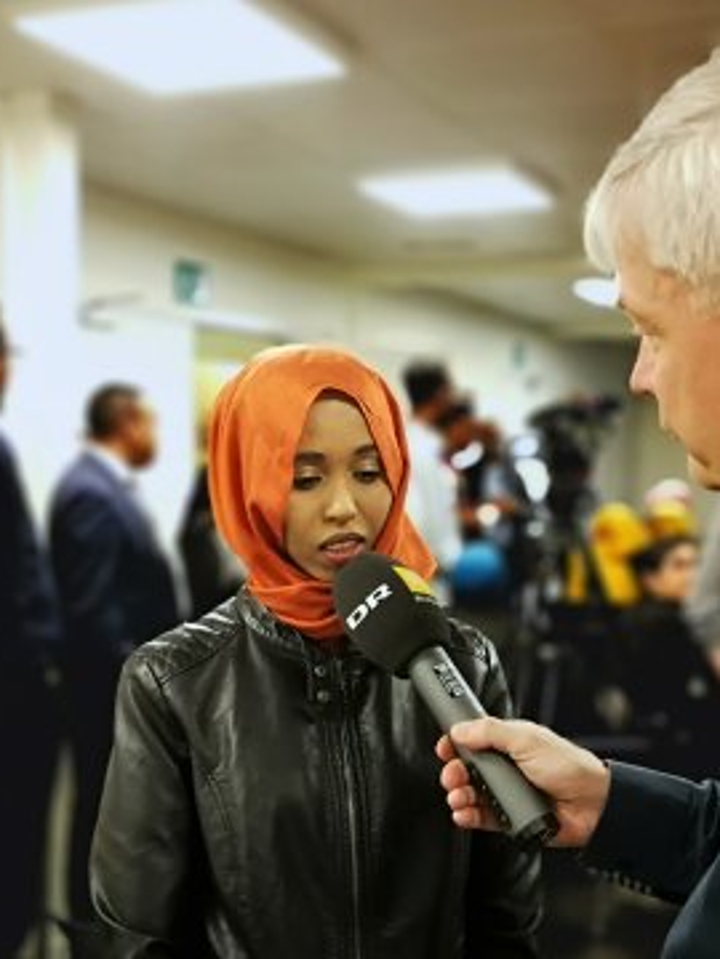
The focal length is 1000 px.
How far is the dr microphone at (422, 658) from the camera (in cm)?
83.8
